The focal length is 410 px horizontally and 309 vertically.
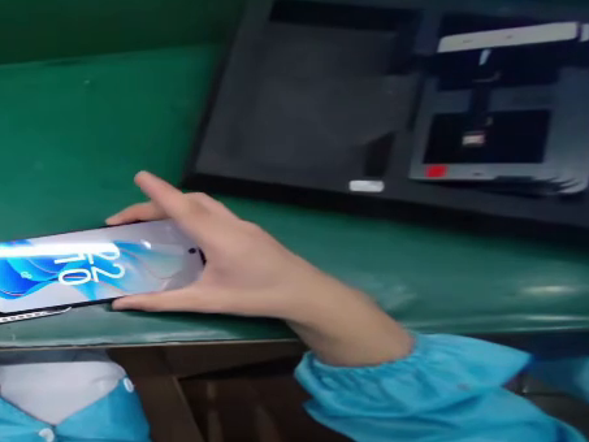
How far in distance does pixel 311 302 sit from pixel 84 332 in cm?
13.9

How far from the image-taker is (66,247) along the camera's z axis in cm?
30.2

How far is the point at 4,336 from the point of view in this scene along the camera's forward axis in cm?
26.8

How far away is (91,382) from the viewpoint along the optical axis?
401mm

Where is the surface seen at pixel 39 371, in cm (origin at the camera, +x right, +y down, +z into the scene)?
(-18.3, 18.7, 37.3)

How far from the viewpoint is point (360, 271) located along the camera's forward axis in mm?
440

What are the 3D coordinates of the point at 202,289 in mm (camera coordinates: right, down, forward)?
(-35, 53, 315)

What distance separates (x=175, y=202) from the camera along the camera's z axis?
300 millimetres

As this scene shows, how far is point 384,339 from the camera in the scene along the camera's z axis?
35.7 cm

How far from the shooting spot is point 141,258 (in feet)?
1.096

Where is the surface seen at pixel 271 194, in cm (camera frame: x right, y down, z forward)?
(-0.6, -3.1, 42.7)

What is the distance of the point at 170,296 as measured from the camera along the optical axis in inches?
12.47

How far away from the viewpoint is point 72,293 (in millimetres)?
295
